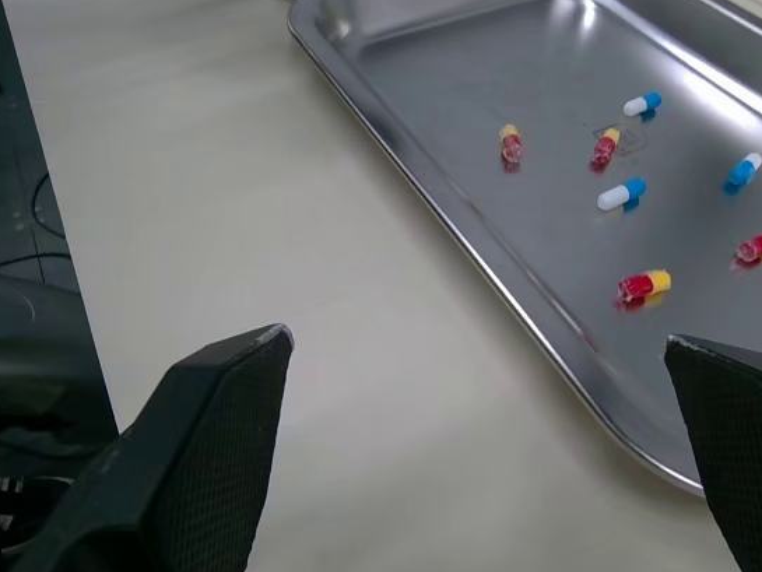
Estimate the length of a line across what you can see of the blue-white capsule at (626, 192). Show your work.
True size ≈ 2.1 cm
Edges: (599, 205), (645, 184)
Size in the image = √((645 - 599)² + (205 - 184)²) = 51 px
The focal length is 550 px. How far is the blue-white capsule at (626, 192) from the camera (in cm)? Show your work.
Depth = focal length × true size / size in the image = 550 × 2.1 / 51 = 22.6 cm
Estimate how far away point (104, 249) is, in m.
0.204
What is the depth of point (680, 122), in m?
0.258
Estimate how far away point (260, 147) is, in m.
0.240
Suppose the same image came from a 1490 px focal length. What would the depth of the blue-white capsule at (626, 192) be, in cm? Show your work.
Depth = focal length × true size / size in the image = 1490 × 2.1 / 51 = 61.4 cm
